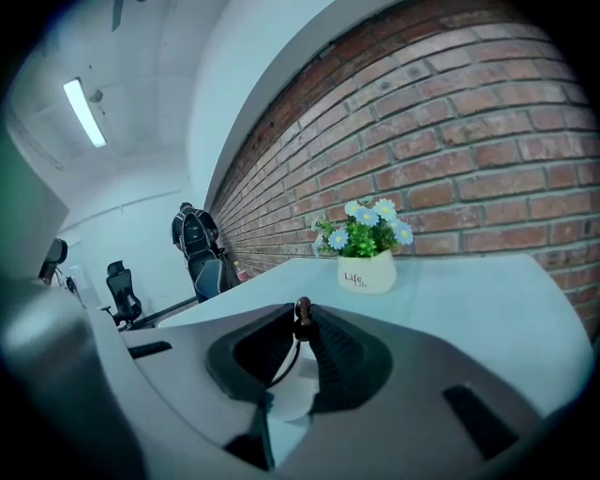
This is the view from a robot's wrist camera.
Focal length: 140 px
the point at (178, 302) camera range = 2.01m
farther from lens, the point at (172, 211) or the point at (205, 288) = the point at (172, 211)
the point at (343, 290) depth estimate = 0.30m
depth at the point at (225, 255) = 1.90m
